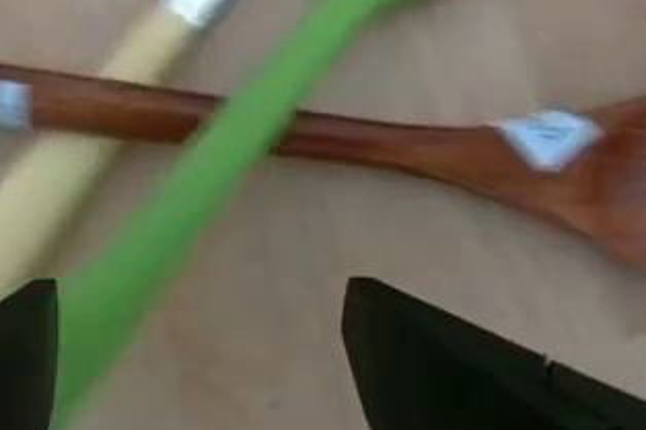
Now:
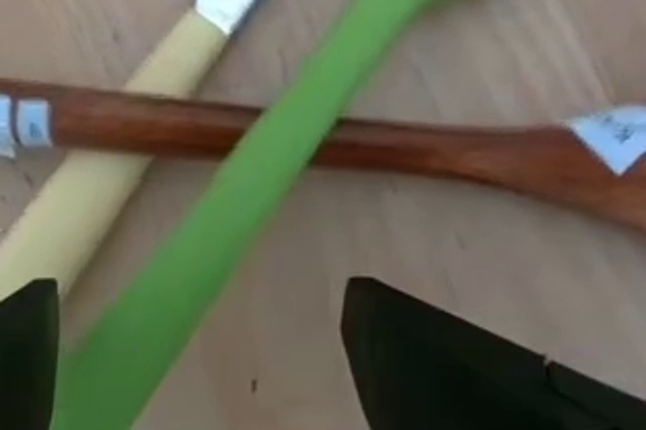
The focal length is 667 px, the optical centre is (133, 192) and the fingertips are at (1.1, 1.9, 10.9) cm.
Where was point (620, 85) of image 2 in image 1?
[549, 92]
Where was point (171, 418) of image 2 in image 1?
[128, 385]
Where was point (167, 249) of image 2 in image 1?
[131, 228]
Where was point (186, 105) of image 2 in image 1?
[154, 92]
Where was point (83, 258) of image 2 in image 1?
[51, 235]
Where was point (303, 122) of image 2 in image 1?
[262, 112]
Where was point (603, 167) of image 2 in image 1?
[531, 165]
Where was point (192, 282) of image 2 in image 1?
[155, 258]
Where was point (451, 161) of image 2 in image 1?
[393, 154]
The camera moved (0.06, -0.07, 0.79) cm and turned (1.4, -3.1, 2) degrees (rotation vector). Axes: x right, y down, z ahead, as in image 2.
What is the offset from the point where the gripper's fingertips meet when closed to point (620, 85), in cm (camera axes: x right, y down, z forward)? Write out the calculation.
Match in image 1: (549, 92)
Lens distortion: small
Without the rotation = (549, 92) rotated by (-1.4, 3.1, -2) degrees = (596, 90)
Disparity in x = 596 - 620 = -24 px
Pixels from centre = 596 - 133 = 463 px
Depth = (focal length × move right - pixels from centre × move ahead) / disparity = (667 × 0.06 - 463 × 0.79) / (-24) = (40.02 - 365.77) / (-24) = -325.75 / (-24) = 13.6 cm
Right of the camera ≈ 10.1 cm
Down from the camera ≈ -2.2 cm
Offset = (right, down, depth) - fingertips = (10.1, -2.2, 13.6) - (1.1, 1.9, 10.9) = (9.0, -4.1, 2.7) cm
Between the fingers? no
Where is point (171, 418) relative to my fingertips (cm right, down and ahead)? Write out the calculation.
Match in image 1: (128, 385)
Lens distortion: small
Without the rotation = (128, 385) rotated by (-1.4, 3.1, -2) degrees = (171, 402)
Disparity in y = 402 - 418 = -16 px
Pixels from centre = 402 - 192 = 210 px
Depth = (focal length × move down - pixels from centre × move ahead) / disparity = (667 × (-0.07) - 210 × 0.79) / (-16) = (-46.69 - 165.9) / (-16) = -212.59 / (-16) = 13.3 cm
Right of the camera = (x - centre x) × depth / focal length = (171 - 133) × 13.3 / 667 = 0.8 cm
Down from the camera = (y - centre y) × depth / focal length = (418 - 192) × 13.3 / 667 = 4.5 cm
Offset = (right, down, depth) - fingertips = (0.8, 4.5, 13.3) - (1.1, 1.9, 10.9) = (-0.3, 2.6, 2.4) cm
Between the fingers? no
